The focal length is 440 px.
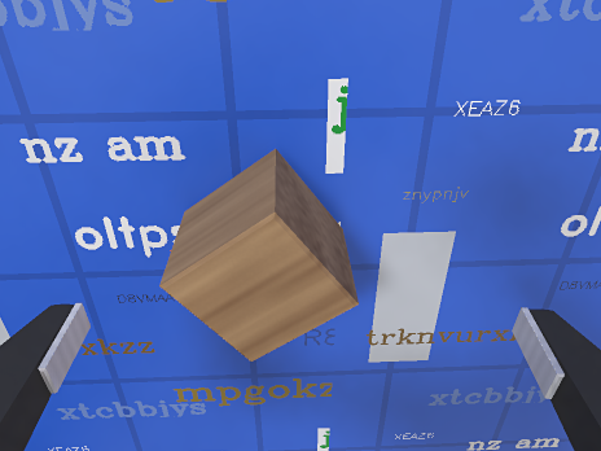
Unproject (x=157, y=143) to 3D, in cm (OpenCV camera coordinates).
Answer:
(-4.0, -2.3, 12.2)

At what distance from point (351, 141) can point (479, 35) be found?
0.042 meters

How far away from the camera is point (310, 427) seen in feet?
0.660

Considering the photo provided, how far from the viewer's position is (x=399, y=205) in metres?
0.137

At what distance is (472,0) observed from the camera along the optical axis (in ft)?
0.343

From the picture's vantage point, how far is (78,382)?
178mm

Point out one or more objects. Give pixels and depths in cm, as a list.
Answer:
- cube [260,259]: 10.3 cm

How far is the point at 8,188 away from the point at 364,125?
0.343ft

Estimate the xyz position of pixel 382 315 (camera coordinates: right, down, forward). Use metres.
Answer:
(0.030, 0.033, 0.164)

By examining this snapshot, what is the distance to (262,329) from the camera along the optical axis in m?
0.116

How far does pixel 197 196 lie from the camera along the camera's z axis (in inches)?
5.21

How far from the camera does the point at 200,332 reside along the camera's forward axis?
0.542 ft

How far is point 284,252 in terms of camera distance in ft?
0.333
